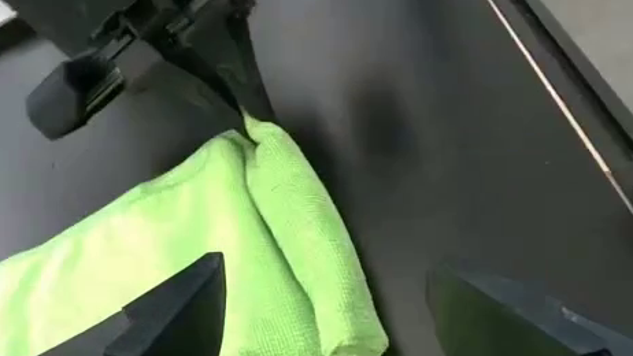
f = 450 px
<question>Which object, point (166, 67) or point (141, 126), has more distance to the camera?</question>
<answer>Point (141, 126) is further away.</answer>
<question>please estimate depth for the point at pixel (303, 248)
In mm, please.</question>
<answer>Its depth is about 209 mm.</answer>
<question>Depth order question: does point (250, 299) come after point (171, 171) going away from the camera?</question>
<answer>no</answer>
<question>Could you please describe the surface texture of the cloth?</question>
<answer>Finely ribbed or woven</answer>
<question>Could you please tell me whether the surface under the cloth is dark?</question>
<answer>Yes, the surface under the cloth is dark.</answer>
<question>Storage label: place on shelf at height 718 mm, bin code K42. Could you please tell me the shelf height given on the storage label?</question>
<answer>The shelf height given is 718 mm.</answer>
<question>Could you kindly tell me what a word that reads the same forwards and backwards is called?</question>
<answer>A palindrome</answer>
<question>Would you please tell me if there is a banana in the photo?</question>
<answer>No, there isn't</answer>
